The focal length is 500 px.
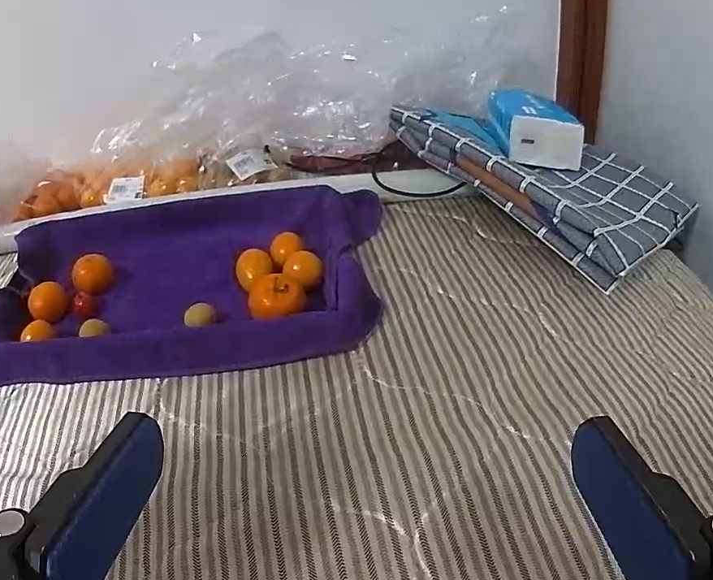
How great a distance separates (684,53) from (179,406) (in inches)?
25.44

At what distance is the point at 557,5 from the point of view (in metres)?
0.62

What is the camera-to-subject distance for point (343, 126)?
1.860 feet

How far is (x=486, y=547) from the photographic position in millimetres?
245

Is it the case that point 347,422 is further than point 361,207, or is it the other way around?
point 361,207

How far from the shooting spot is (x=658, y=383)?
1.059ft

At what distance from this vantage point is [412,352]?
370mm

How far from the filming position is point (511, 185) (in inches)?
17.85

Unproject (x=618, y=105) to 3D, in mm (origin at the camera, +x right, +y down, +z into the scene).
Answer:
(378, -265, 618)

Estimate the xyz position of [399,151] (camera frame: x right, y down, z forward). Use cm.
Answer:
(4.9, -16.1, 56.9)

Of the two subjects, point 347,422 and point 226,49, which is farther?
point 226,49

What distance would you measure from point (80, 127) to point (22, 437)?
0.46 m

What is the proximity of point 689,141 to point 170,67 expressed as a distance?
66.5 cm

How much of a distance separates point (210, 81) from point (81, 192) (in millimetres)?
222

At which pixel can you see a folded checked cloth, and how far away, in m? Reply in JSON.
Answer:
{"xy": [586, 204], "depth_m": 0.442}

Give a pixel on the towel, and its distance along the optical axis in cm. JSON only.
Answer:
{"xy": [188, 228], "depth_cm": 50.4}

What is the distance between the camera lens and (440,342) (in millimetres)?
377

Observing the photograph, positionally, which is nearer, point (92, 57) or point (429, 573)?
point (429, 573)

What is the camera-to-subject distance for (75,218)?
1.613ft
